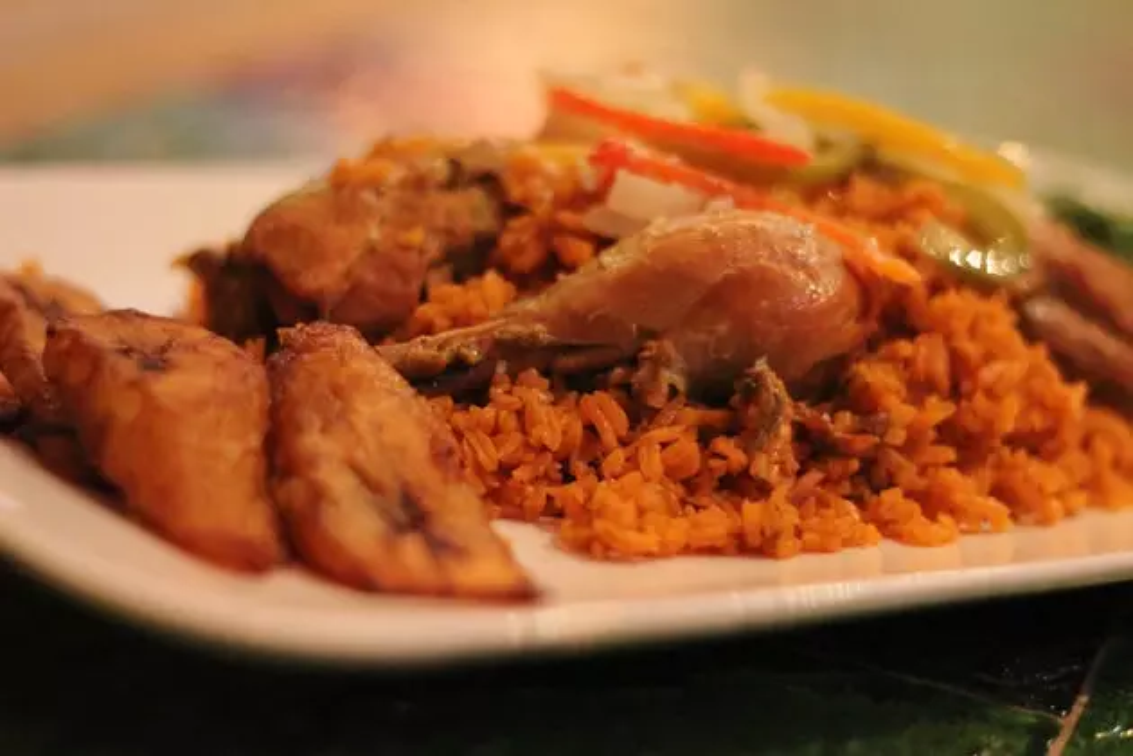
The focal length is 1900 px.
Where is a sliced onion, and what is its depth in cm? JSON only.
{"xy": [628, 90], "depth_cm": 51.8}
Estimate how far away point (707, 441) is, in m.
0.43
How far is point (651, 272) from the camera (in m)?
0.43
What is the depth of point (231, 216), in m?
0.61
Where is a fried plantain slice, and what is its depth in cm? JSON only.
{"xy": [376, 477], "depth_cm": 35.9}
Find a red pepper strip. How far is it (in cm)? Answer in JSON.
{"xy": [749, 200], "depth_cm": 46.8}
